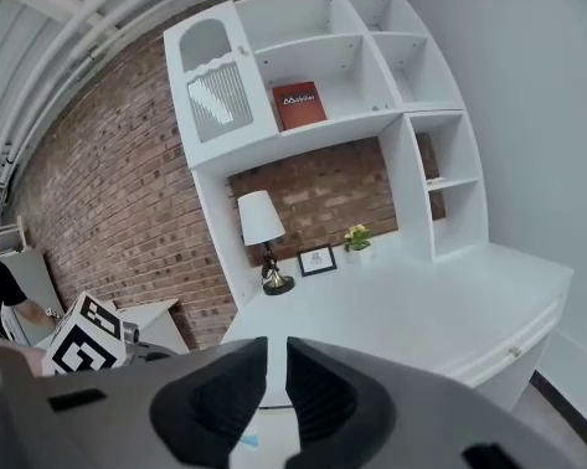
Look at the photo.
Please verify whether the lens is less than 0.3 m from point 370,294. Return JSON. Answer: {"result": false}
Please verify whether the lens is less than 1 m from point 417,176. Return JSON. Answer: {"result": true}
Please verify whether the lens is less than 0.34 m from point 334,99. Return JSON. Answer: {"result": false}
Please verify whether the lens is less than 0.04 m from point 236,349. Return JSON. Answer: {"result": false}
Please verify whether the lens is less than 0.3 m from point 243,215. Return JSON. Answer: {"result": false}
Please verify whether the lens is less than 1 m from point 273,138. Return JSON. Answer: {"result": true}
